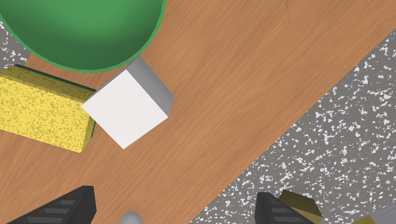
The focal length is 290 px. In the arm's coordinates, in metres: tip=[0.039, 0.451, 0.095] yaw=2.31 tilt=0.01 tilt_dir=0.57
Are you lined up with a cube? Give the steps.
Cube: pixel (130, 103)
Going straight down, the gripper lands at: (189, 91)
Gap right in the picture ≈ -0.049 m
Gap up in the picture ≈ 0.007 m (measured in the arm's xy plane; from this camera angle, the point appears below the landing spot)
Picture right, in the arm's axes = (cos(yaw), sin(yaw)) = (cos(2.31), sin(2.31)) = (-0.674, 0.739)
Picture up, in the arm's axes = (-sin(yaw), cos(yaw)) = (-0.739, -0.674)
Move = gap right * picture right + gap up * picture up = -0.049 * (-0.674, 0.739) + 0.007 * (-0.739, -0.674) = (0.028, -0.041) m
Goal = tip + move = (0.039, 0.451) + (0.028, -0.041) = (0.067, 0.410) m
Distance to move = sqrt(0.028^2 + (-0.041)^2) = 0.050 m
Lined up (within 0.02 m)? 0.050 >= 0.02, so no
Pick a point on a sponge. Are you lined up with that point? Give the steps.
Sponge: pixel (45, 107)
Going straight down, the gripper lands at: (189, 91)
Gap right in the picture ≈ -0.135 m
Gap up in the picture ≈ -0.009 m
Picture right, in the arm's axes = (cos(yaw), sin(yaw)) = (cos(2.31), sin(2.31)) = (-0.674, 0.739)
Picture up, in the arm's axes = (-sin(yaw), cos(yaw)) = (-0.739, -0.674)
Move = gap right * picture right + gap up * picture up = -0.135 * (-0.674, 0.739) + (-0.009) * (-0.739, -0.674) = (0.098, -0.094) m
Goal = tip + move = (0.039, 0.451) + (0.098, -0.094) = (0.137, 0.357) m
Distance to move = sqrt(0.098^2 + (-0.094)^2) = 0.136 m
Lined up (within 0.02 m)? 0.136 >= 0.02, so no
